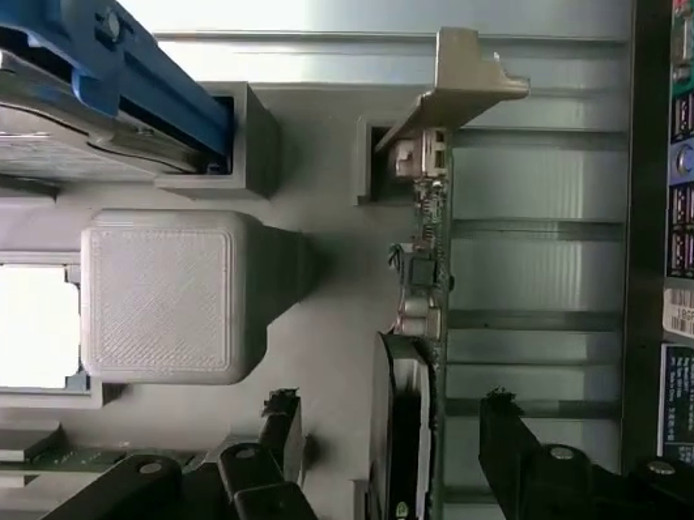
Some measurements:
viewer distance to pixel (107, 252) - 0.082 meters.
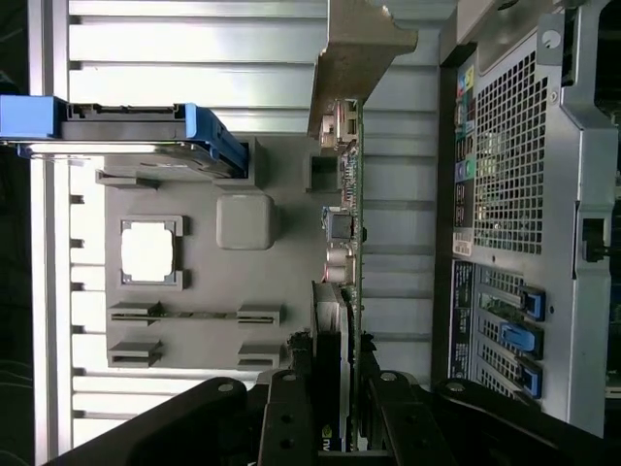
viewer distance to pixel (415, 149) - 0.334 meters.
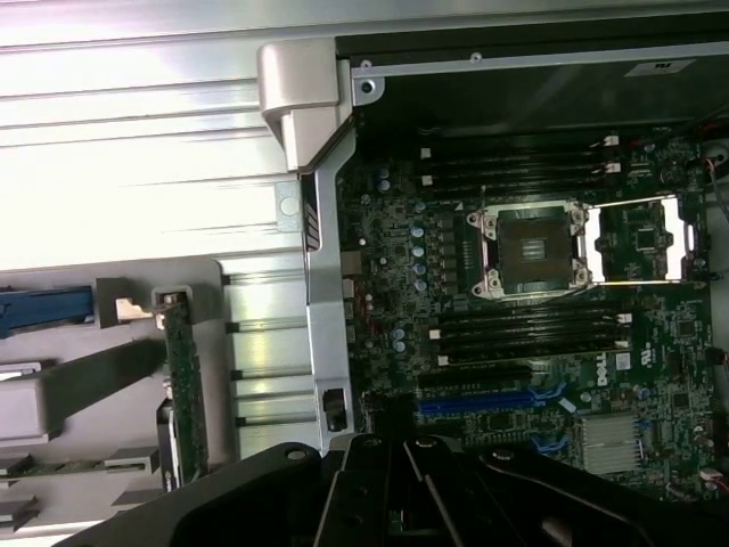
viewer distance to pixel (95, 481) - 0.365 meters.
